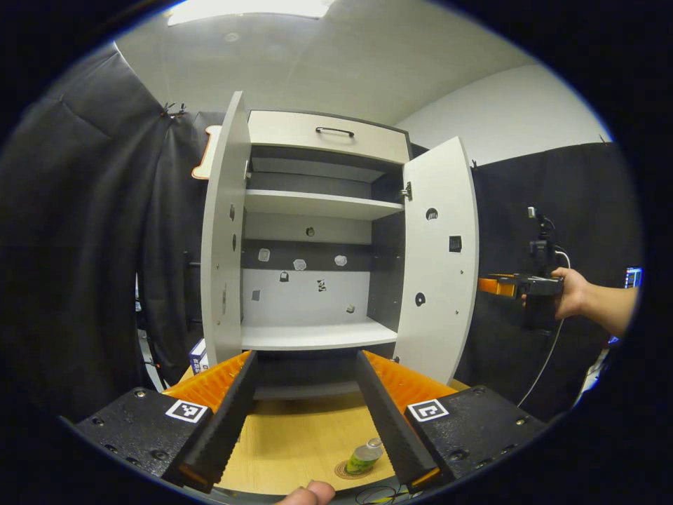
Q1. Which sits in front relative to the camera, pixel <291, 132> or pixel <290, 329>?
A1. pixel <291, 132>

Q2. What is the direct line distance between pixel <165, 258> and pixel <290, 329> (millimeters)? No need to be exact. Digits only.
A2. 582

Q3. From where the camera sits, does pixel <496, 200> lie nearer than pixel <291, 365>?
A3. No.

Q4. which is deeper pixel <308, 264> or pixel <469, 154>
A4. pixel <469, 154>

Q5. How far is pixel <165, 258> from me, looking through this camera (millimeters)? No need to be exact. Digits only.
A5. 694

